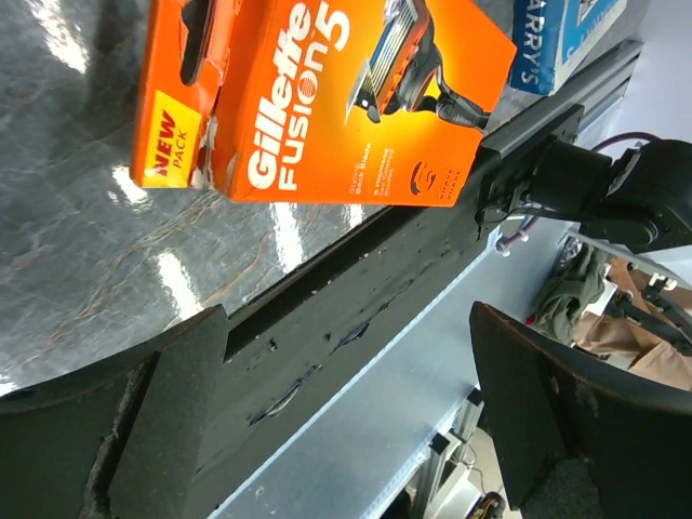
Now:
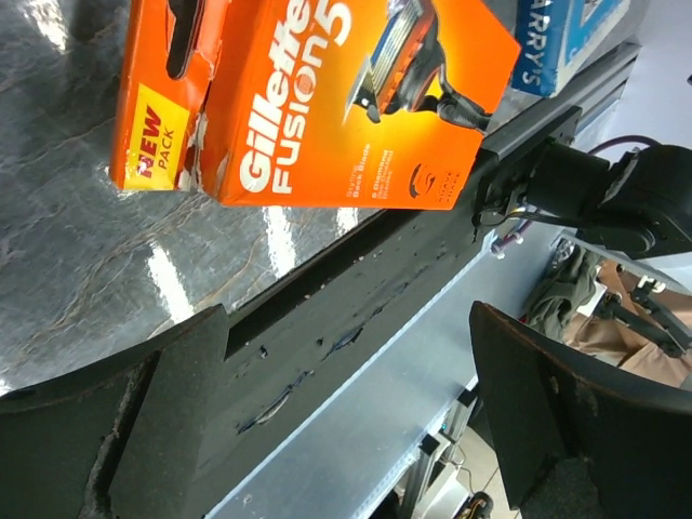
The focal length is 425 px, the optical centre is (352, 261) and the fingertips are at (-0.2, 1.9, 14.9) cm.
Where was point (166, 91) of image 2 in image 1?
[179, 96]
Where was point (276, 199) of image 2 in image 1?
[282, 196]
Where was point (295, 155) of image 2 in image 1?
[299, 154]
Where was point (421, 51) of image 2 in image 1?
[417, 54]
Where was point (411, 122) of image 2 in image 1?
[410, 122]
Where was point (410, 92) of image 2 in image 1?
[408, 93]
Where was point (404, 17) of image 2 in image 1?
[401, 23]
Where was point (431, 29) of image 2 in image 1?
[427, 33]
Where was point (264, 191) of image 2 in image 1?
[270, 188]
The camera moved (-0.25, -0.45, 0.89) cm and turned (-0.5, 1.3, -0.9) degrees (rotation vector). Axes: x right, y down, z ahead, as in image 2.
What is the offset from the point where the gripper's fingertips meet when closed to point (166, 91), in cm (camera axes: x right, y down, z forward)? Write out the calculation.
Match in image 1: (179, 96)
Lens distortion: small
Corrected for the turn = (179, 96) rotated by (0.5, -1.3, 0.9) degrees = (170, 87)
Shift in x = 170 - 166 = 4 px, too small to triangulate
Depth ≈ 10.8 cm
Right of the camera = (x - centre x) * depth / focal length = (166 - 352) * 10.8 / 425 = -4.7 cm
Down from the camera = (y - centre y) * depth / focal length = (91 - 261) * 10.8 / 425 = -4.3 cm
From the fingertips = (right, down, depth) - fingertips = (-4.7, -4.3, 10.8) - (-0.2, 1.9, 14.9) = (-4.5, -6.2, -4.1) cm
Between the fingers? no
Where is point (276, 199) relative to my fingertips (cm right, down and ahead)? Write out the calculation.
Match in image 1: (282, 196)
Lens distortion: small
Corrected for the turn = (282, 196) rotated by (0.5, -1.3, 0.9) degrees = (273, 191)
Shift in y = 191 - 199 = -8 px, too small to triangulate
Depth ≈ 14.6 cm
Right of the camera = (x - centre x) * depth / focal length = (276 - 352) * 14.6 / 425 = -2.6 cm
Down from the camera = (y - centre y) * depth / focal length = (199 - 261) * 14.6 / 425 = -2.1 cm
From the fingertips = (right, down, depth) - fingertips = (-2.6, -2.1, 14.6) - (-0.2, 1.9, 14.9) = (-2.4, -4.0, -0.3) cm
Between the fingers? no
